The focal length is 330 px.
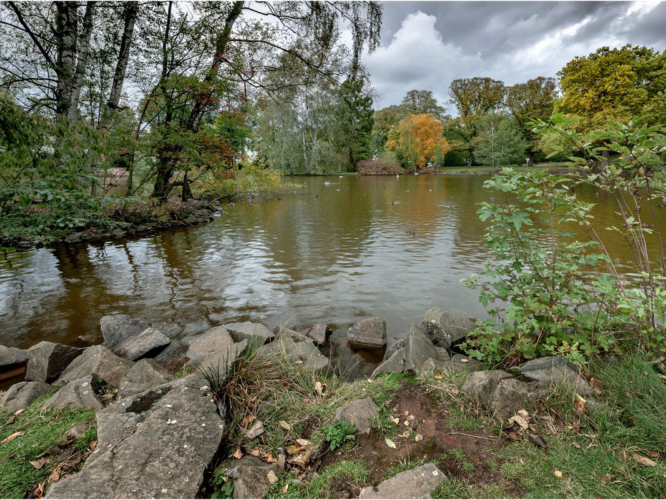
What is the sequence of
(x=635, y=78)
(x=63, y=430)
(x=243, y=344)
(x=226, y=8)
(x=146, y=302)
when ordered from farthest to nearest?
(x=635, y=78)
(x=226, y=8)
(x=146, y=302)
(x=243, y=344)
(x=63, y=430)

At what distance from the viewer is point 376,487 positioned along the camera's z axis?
2.12 meters

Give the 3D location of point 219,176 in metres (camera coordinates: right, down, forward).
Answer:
(-5.42, -3.50, 15.55)

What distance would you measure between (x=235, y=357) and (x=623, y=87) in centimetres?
3862

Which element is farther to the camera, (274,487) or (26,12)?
(26,12)

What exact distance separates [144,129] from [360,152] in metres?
48.4

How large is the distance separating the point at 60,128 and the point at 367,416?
496 cm

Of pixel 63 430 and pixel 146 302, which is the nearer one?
pixel 63 430

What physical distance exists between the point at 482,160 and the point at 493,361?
52.5 metres

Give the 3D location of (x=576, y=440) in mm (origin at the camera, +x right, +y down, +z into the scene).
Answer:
(1729, 1350, 2297)

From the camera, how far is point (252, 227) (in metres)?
14.2

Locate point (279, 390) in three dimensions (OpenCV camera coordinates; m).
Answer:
(-0.53, 1.38, 3.20)

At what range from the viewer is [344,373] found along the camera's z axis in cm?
437

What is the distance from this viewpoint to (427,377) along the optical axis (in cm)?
319

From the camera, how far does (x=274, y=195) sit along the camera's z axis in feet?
81.2

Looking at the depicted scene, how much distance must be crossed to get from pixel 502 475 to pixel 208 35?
14.2 metres

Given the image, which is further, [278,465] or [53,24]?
[53,24]

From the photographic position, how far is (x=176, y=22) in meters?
11.1

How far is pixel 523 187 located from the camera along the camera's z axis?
9.95 ft

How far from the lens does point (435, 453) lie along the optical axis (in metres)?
2.37

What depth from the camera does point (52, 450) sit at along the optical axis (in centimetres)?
249

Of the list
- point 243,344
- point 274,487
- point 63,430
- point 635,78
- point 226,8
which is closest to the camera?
point 274,487

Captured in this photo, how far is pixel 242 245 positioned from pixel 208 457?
30.8 ft
